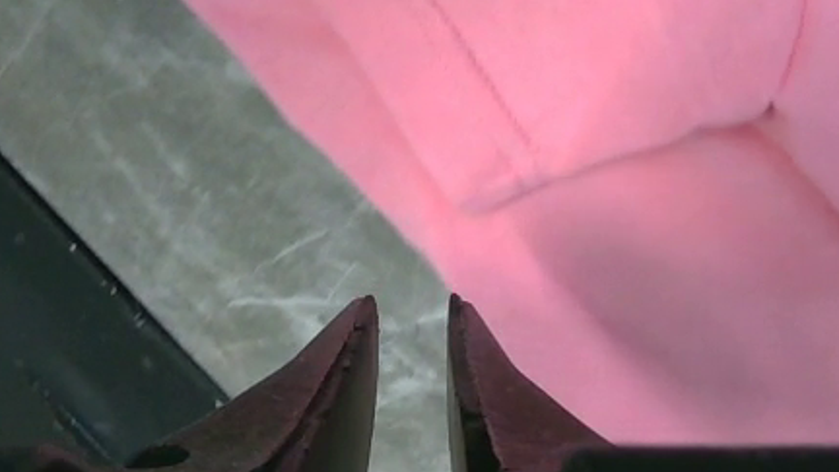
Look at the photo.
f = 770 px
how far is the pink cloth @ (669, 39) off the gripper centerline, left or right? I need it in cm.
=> 5.6 right
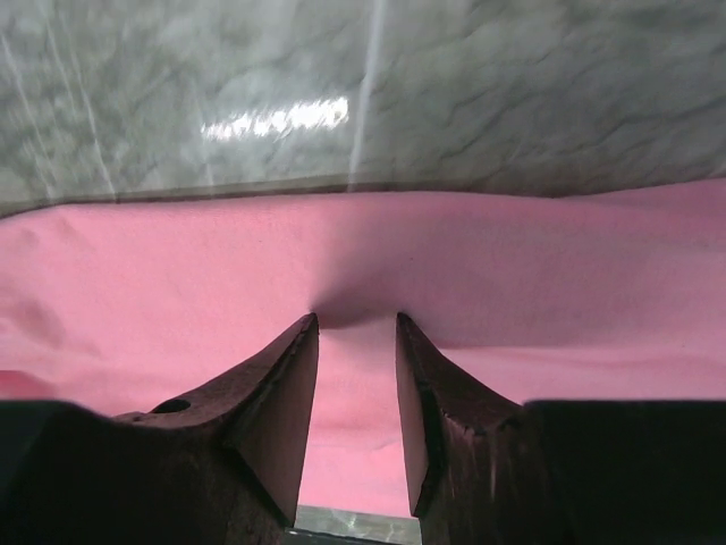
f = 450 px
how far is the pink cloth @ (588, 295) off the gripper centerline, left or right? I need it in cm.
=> 6.8 right
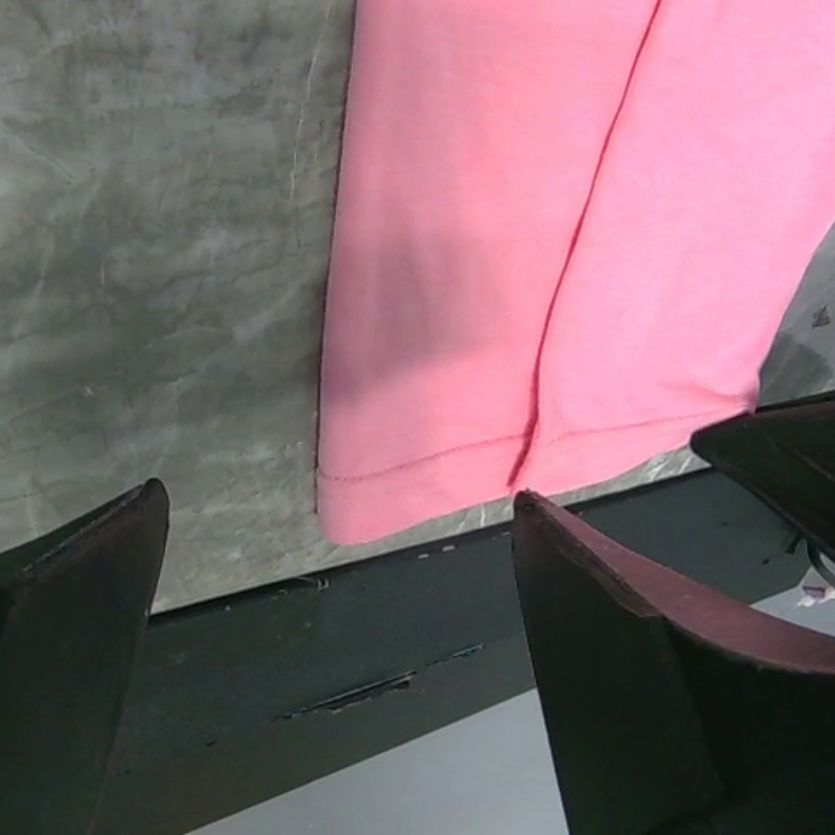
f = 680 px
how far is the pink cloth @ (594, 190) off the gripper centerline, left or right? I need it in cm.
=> 7.2 right
